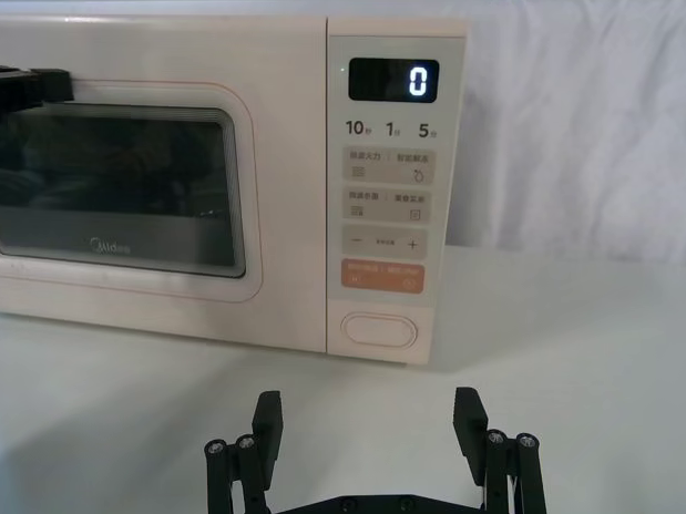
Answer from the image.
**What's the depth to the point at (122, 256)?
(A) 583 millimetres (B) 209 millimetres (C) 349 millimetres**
(C) 349 millimetres

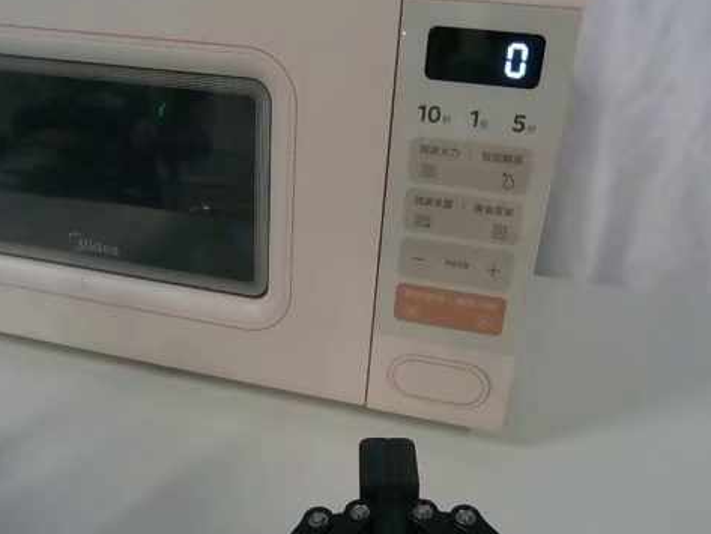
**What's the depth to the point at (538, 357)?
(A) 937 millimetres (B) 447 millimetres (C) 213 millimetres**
(B) 447 millimetres

